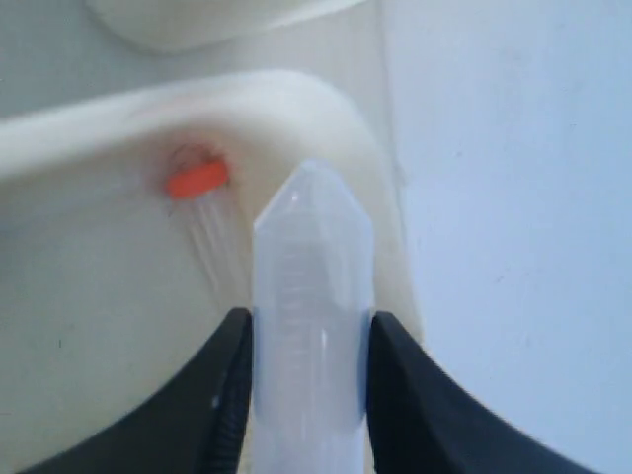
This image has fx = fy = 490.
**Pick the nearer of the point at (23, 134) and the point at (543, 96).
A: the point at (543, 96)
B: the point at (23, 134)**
B: the point at (23, 134)

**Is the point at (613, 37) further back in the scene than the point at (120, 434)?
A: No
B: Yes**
B: Yes

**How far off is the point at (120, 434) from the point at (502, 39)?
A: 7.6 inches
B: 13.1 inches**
B: 13.1 inches

